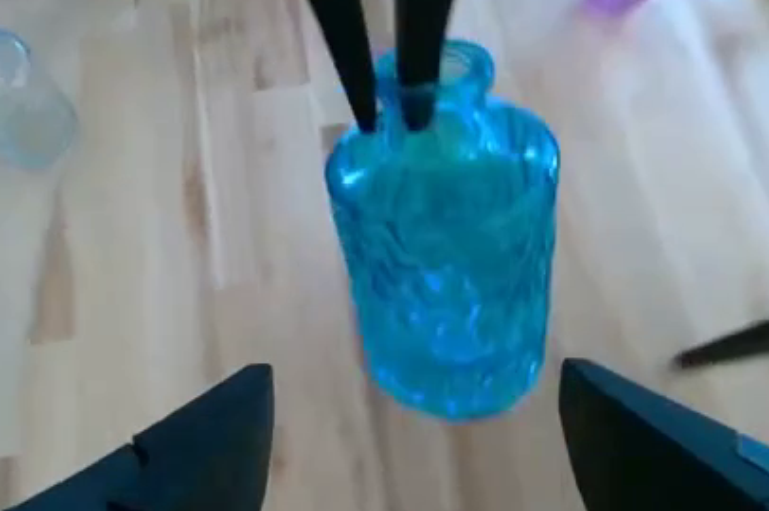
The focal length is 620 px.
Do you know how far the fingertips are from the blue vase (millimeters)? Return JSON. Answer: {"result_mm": 61}
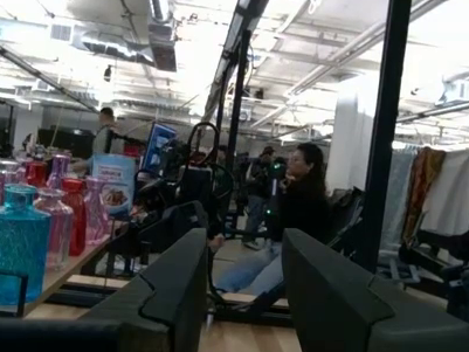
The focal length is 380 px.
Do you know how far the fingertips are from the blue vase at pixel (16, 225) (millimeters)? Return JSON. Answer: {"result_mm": 305}
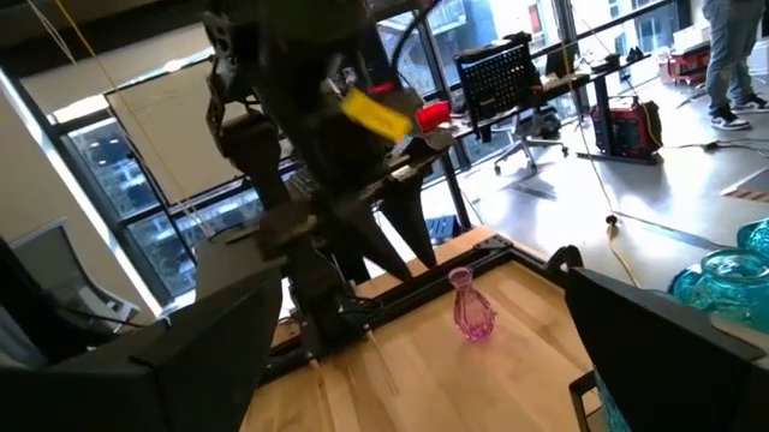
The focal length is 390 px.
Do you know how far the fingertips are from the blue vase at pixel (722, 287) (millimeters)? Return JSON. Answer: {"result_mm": 210}
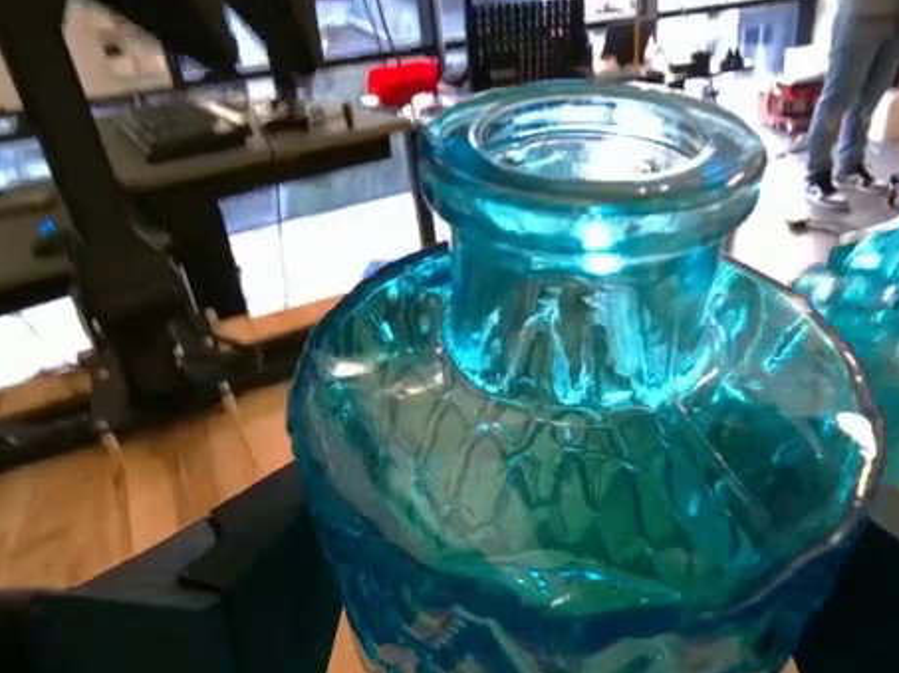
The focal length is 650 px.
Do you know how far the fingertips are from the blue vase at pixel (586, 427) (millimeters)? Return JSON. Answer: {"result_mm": 43}
